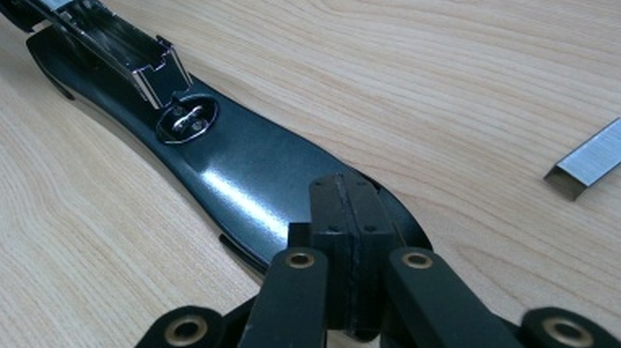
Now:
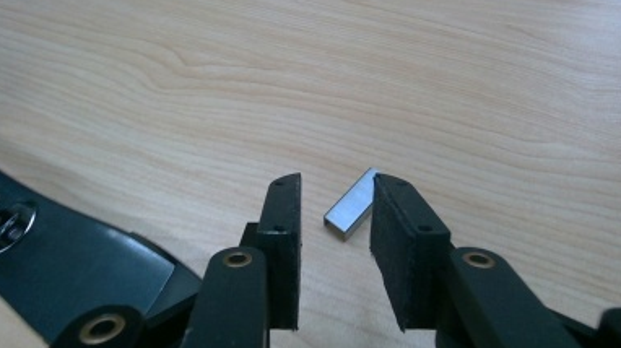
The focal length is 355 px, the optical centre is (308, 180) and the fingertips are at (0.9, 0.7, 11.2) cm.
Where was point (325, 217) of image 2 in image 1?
[557, 165]
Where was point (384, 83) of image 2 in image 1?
[617, 29]
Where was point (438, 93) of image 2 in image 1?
out of view
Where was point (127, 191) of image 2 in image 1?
[298, 105]
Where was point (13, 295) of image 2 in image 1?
[197, 186]
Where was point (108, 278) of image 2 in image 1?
[295, 188]
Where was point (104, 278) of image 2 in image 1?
[292, 187]
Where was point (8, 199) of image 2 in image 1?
[188, 91]
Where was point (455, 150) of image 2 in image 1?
out of view
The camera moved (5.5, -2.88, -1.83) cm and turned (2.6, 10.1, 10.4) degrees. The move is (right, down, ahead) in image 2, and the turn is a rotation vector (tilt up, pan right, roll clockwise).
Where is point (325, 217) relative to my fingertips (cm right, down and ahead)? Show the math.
In image 1: (557, 165)
Lens distortion: small
With the camera's turn undone = (557, 165) rotated by (-2.6, -10.1, -10.4) degrees = (468, 147)
Parallax in x = 468 - 325 = 143 px
Pixels from centre = 468 - 308 = 160 px
Depth = (focal length * move right - pixels from centre * move ahead) / parallax = (355 * 5.5 - 160 * (-1.83)) / 143 = (1952.5 - (-292.8)) / 143 = 2245.3 / 143 = 15.7 cm
Right of the camera = (x - centre x) * depth / focal length = (325 - 308) * 15.7 / 355 = 0.8 cm
Down from the camera = (y - centre y) * depth / focal length = (217 - 180) * 15.7 / 355 = 1.6 cm
From the fingertips = (right, down, depth) - fingertips = (0.8, 1.6, 15.7) - (0.9, 0.7, 11.2) = (-0.1, 0.9, 4.5) cm
Would closing now pinch that exact spot? no
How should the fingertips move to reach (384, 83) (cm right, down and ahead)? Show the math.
In image 1: (617, 29)
Lens distortion: small
With the camera's turn undone = (617, 29) rotated by (-2.6, -10.1, -10.4) degrees = (491, 23)
Parallax in x = 491 - 384 = 107 px
Pixels from centre = 491 - 308 = 183 px
Depth = (focal length * move right - pixels from centre * move ahead) / parallax = (355 * 5.5 - 183 * (-1.83)) / 107 = (1952.5 - (-334.89)) / 107 = 2287.39 / 107 = 21.4 cm
Right of the camera = (x - centre x) * depth / focal length = (384 - 308) * 21.4 / 355 = 4.6 cm
Down from the camera = (y - centre y) * depth / focal length = (83 - 180) * 21.4 / 355 = -5.8 cm
From the fingertips = (right, down, depth) - fingertips = (4.6, -5.8, 21.4) - (0.9, 0.7, 11.2) = (3.7, -6.5, 10.2) cm
Would closing now pinch that exact spot? no
